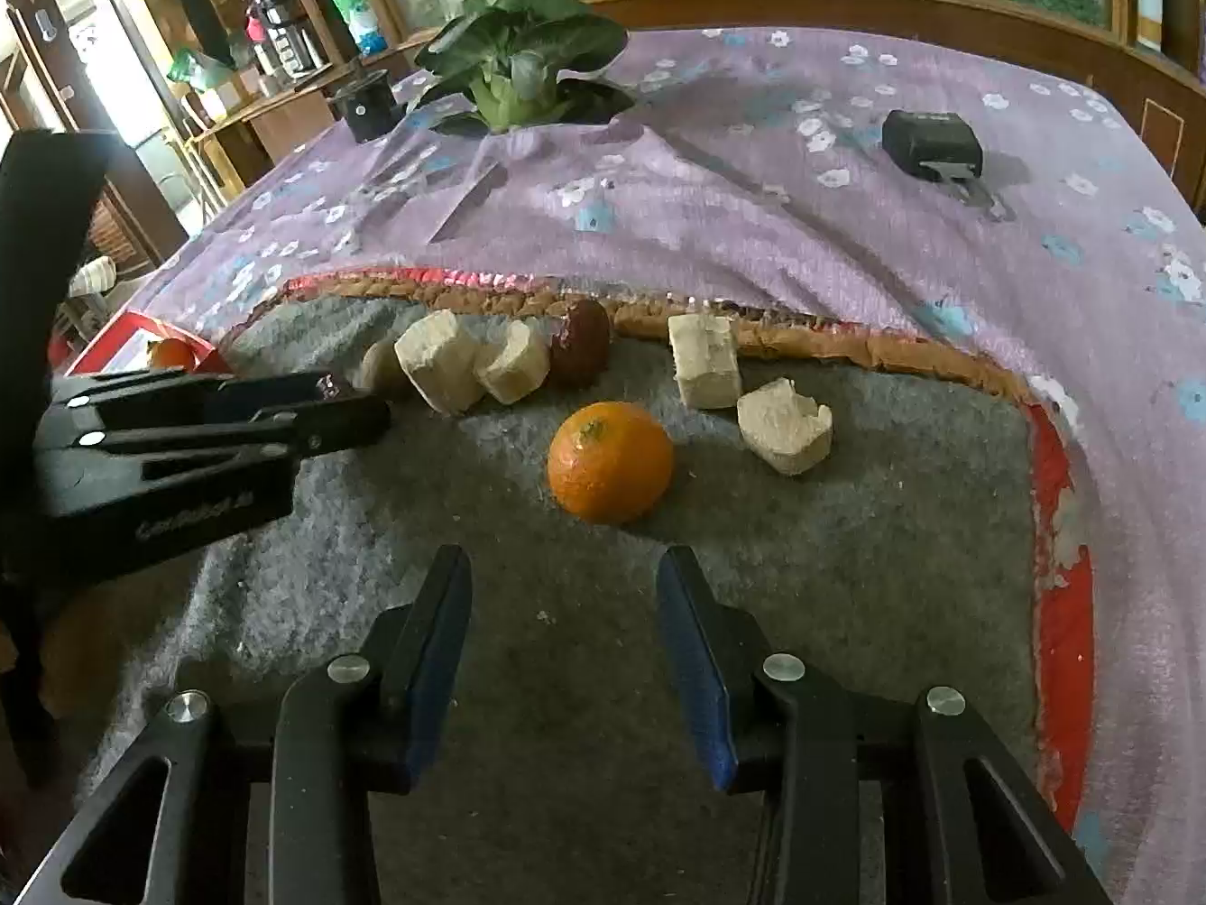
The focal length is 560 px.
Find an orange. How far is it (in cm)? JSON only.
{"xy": [607, 466], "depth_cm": 13.6}
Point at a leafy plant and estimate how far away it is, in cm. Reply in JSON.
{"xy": [507, 51], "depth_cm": 31.2}
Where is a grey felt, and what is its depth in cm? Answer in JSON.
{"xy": [567, 821], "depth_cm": 10.4}
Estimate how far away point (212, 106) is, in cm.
148.5
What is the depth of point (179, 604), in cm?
17.1
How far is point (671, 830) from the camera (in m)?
0.097
